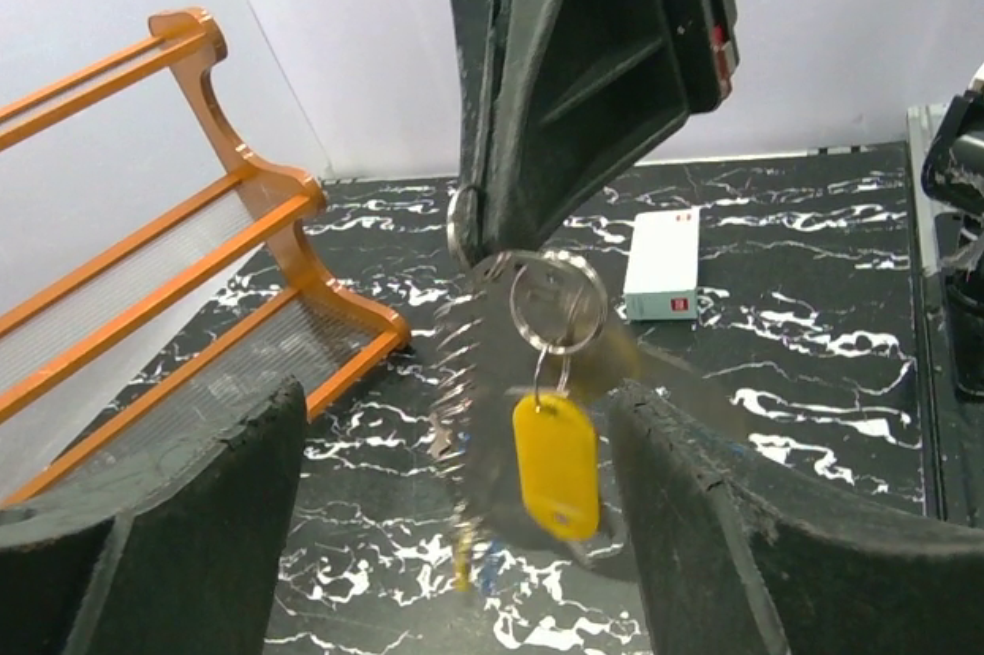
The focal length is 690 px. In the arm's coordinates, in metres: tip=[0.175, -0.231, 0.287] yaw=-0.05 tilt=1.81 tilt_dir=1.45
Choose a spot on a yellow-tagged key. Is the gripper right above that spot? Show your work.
Yellow-tagged key: at (554, 427)
Where the gripper would land: (475, 441)
Offset right in the picture ~ 0.019 m
Offset up in the picture ~ -0.005 m (measured parallel to the ground, though from here the point appears above the landing spot)
Picture right, in the arm's axes = (cos(yaw), sin(yaw)) = (cos(-0.05), sin(-0.05)) = (0.999, -0.050)
Picture up, in the arm's axes = (-sin(yaw), cos(yaw)) = (0.050, 0.999)
Move = offset right * picture right + offset up * picture up = 0.019 * (0.999, -0.050) + (-0.005) * (0.050, 0.999) = (0.019, -0.006) m
Goal = tip + move = (0.175, -0.231) + (0.019, -0.006) = (0.194, -0.237) m
Distance to move = sqrt(0.019**2 + (-0.006)**2) = 0.01992 m
Lined up (within 0.02 m)? 0.01992 < 0.02, so yes
